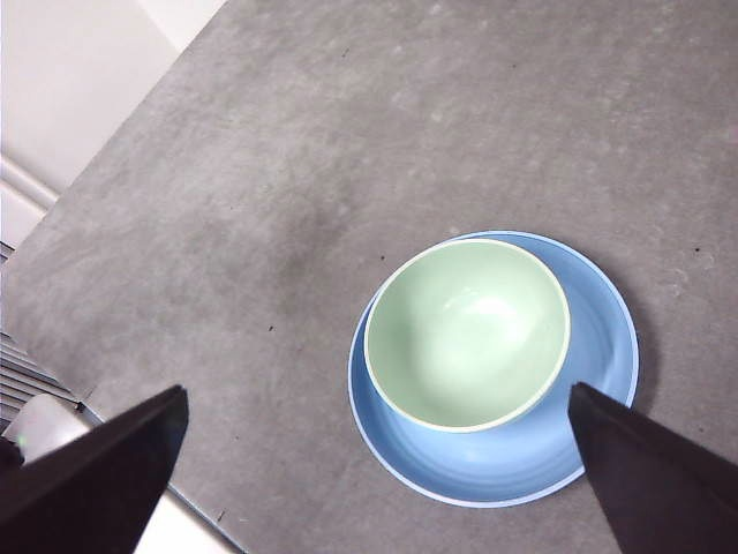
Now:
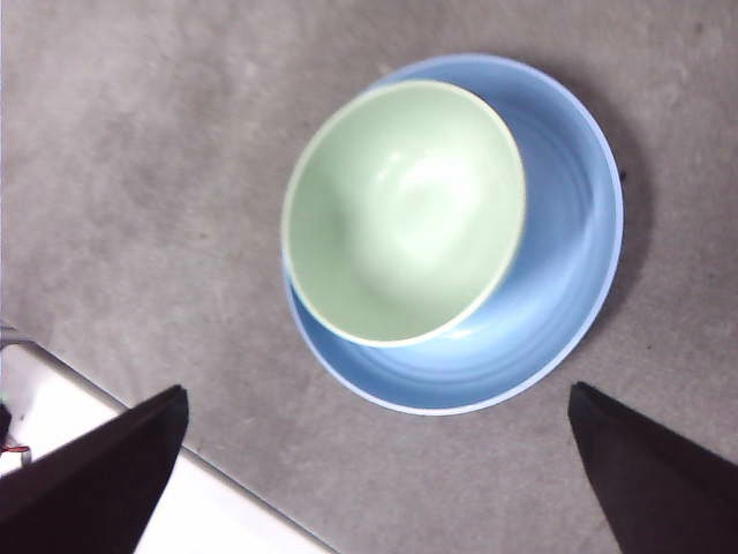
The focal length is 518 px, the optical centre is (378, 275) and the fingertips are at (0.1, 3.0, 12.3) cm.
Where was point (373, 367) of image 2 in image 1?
[410, 462]
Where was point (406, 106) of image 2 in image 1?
[482, 256]
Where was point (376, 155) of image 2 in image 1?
[447, 288]
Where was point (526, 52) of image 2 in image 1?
[567, 241]
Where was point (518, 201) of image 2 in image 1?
[560, 343]
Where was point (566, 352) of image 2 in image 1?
[586, 468]
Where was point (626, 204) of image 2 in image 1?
[638, 364]
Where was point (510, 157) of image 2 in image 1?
[559, 310]
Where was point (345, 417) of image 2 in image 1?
[374, 507]
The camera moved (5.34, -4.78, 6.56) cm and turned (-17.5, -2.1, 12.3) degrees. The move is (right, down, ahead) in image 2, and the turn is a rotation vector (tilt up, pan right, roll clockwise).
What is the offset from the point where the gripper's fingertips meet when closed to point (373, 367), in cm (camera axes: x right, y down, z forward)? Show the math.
Match in image 1: (410, 462)
Lens distortion: small
With the camera's turn undone = (410, 462) rotated by (17.5, 2.1, -12.3) degrees = (447, 285)
Parallax in y = 285 - 367 = -82 px
Pixels from centre = 285 - 275 = 10 px
Depth = (focal length * move down - pixels from centre * move ahead) / parallax = (518 * (-4.78) - 10 * 6.56) / (-82) = (-2476.04 - 65.6) / (-82) = -2541.64 / (-82) = 31.0 cm
Right of the camera = (x - centre x) * depth / focal length = (373 - 378) * 31.0 / 518 = -0.3 cm
Down from the camera = (y - centre y) * depth / focal length = (367 - 275) * 31.0 / 518 = 5.5 cm
Offset = (right, down, depth) - fingertips = (-0.3, 5.5, 31.0) - (0.1, 3.0, 12.3) = (-0.4, 2.5, 18.7) cm
Is that point where the fingertips would close? no
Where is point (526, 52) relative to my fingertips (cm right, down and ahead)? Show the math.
Match in image 1: (567, 241)
Lens distortion: small
With the camera's turn undone = (567, 241) rotated by (17.5, 2.1, -12.3) degrees = (575, 26)
Parallax in x = 575 - 526 = 49 px
Pixels from centre = 575 - 378 = 197 px
Depth = (focal length * move right - pixels from centre * move ahead) / parallax = (518 * 5.34 - 197 * 6.56) / 49 = (2766.12 - 1292.32) / 49 = 1473.8 / 49 = 30.1 cm
Right of the camera = (x - centre x) * depth / focal length = (526 - 378) * 30.1 / 518 = 8.6 cm
Down from the camera = (y - centre y) * depth / focal length = (52 - 275) * 30.1 / 518 = -13.0 cm
Offset = (right, down, depth) - fingertips = (8.6, -13.0, 30.1) - (0.1, 3.0, 12.3) = (8.5, -16.0, 17.8) cm
Is that point where the fingertips would close? no
